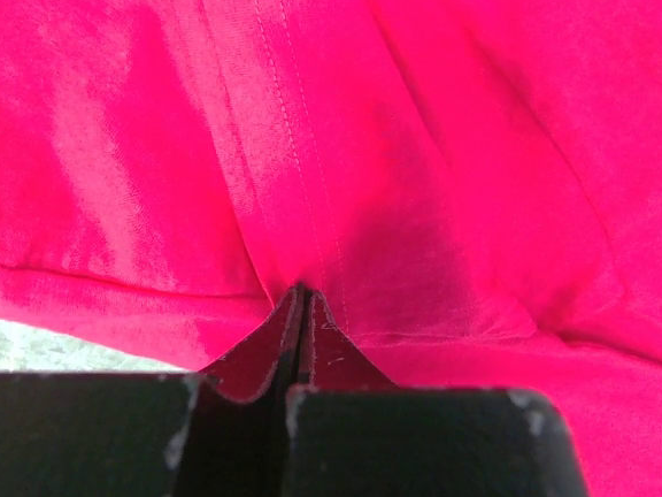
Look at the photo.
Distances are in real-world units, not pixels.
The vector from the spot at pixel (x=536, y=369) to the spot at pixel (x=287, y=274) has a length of 108 mm.
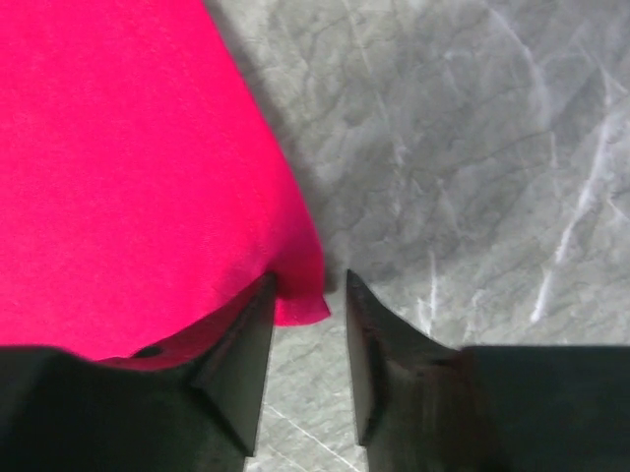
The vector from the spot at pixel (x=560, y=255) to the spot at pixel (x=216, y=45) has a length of 140 mm.
